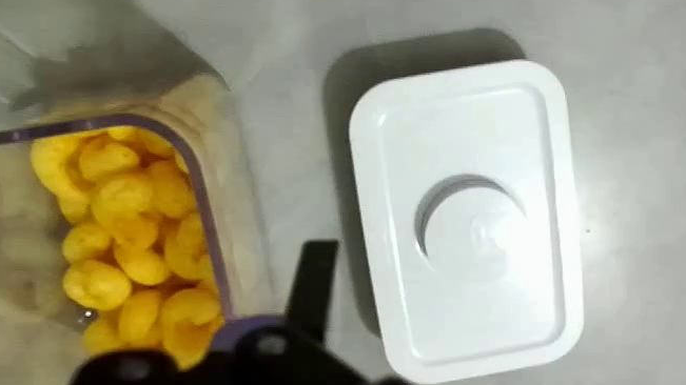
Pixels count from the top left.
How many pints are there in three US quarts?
Three US quarts equal six US pints.
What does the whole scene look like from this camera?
A clear container holding yellow, puffy, curled pieces stands open on a pale grey surface. A white rectangular lid with rounded corners lies to its right. Blurry dark parts, probably of the gripper, show at the bottom edge.
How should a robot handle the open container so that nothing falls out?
Grip it gently by its side wall and keep it upright while moving it slowly.
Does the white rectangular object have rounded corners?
Yes, it does.
How far away does the lid at x=475, y=315 sit from the point where this was shot? No need to be exact.
Roughly 42 centimetres
The spot at x=115, y=267 or the spot at x=352, y=351: which one is farther away from the camera?
The spot at x=352, y=351
